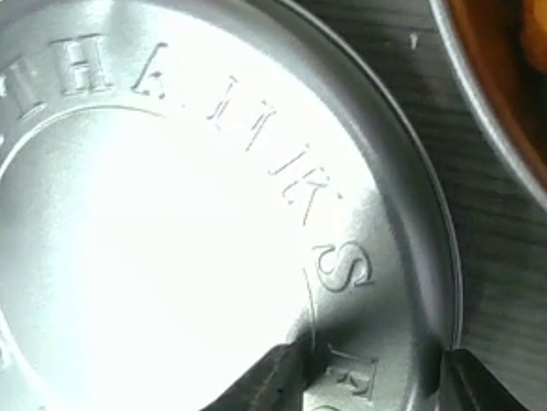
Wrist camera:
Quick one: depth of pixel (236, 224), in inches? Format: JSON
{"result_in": 5.8}
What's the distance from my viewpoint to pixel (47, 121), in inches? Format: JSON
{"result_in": 6.4}
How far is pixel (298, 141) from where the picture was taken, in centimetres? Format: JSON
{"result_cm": 13.6}
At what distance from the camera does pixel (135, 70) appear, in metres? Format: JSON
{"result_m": 0.149}
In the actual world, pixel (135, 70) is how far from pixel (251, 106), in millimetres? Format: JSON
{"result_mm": 25}
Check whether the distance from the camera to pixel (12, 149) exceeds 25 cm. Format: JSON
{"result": false}
